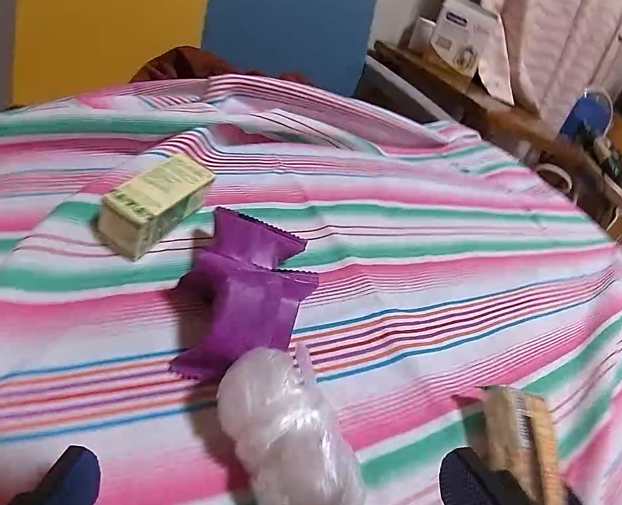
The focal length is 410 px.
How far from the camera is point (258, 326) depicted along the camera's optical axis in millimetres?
168

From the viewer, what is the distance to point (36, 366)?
144mm

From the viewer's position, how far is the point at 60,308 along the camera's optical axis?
0.171 m

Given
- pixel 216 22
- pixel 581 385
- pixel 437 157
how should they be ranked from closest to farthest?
1. pixel 581 385
2. pixel 437 157
3. pixel 216 22

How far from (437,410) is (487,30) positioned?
1.132 m

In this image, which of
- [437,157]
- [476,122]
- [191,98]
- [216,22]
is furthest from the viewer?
[476,122]

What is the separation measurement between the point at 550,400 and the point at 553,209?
14.64 inches

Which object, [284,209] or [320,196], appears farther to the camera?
[320,196]

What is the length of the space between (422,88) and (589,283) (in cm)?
76.2

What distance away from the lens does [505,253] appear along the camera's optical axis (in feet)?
1.206

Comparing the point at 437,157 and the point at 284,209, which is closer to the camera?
the point at 284,209

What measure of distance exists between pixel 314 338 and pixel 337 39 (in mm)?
818

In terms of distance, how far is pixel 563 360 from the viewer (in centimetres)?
27.8

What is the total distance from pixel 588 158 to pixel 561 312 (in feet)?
4.821

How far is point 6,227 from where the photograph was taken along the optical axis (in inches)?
7.74

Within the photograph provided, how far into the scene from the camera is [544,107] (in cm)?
132.2

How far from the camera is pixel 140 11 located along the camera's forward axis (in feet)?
2.115

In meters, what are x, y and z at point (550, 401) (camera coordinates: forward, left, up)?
(0.236, -0.170, -0.094)

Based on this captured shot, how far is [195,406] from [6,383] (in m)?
0.086

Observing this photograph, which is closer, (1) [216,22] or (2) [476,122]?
(1) [216,22]

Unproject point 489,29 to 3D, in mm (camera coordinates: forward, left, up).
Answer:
(956, -509, 649)

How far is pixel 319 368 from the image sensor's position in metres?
0.198

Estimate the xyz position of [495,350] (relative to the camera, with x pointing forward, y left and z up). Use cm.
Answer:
(25.6, -12.8, -6.2)
